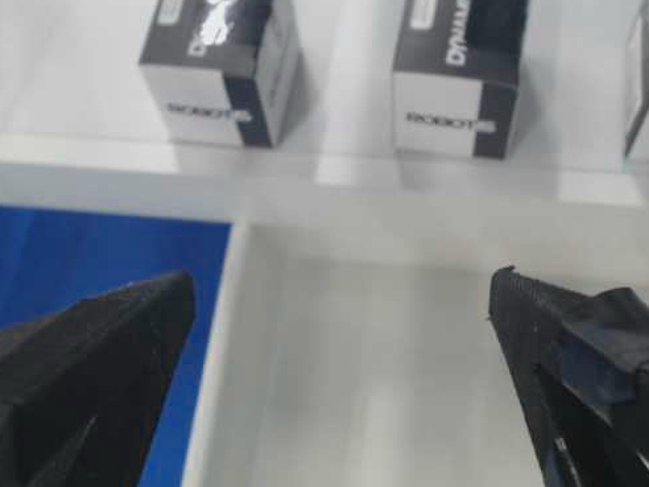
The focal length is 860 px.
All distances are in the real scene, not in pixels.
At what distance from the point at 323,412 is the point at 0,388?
32.3 centimetres

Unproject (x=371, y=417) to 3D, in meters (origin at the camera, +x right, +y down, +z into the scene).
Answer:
(0.022, 0.082, 0.402)

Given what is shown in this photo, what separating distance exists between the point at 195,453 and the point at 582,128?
0.216m

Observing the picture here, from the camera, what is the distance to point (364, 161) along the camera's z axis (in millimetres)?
371

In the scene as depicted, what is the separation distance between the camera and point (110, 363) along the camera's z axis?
0.115 metres

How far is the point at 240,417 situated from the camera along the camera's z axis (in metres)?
0.394

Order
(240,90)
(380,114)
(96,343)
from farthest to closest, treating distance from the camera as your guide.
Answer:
(380,114) → (240,90) → (96,343)

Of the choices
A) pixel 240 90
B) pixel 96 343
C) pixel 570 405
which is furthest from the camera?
pixel 240 90

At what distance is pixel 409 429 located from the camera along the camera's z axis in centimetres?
39.8

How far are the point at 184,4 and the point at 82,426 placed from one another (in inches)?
10.45

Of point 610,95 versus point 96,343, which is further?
point 610,95

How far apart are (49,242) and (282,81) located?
0.169m

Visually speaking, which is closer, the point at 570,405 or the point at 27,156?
the point at 570,405

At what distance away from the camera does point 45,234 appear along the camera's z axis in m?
0.460

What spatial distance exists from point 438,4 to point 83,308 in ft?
0.814

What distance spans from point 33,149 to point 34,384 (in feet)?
1.037

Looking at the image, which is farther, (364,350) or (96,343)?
(364,350)

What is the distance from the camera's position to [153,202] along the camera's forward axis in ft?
1.325

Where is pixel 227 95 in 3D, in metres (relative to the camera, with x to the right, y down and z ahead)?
(-0.039, -0.059, 0.345)

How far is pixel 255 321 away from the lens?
411 millimetres

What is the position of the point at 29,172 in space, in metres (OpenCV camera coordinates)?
(-0.134, -0.032, 0.392)

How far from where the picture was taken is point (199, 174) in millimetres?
375

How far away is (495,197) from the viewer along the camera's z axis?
35.9 cm
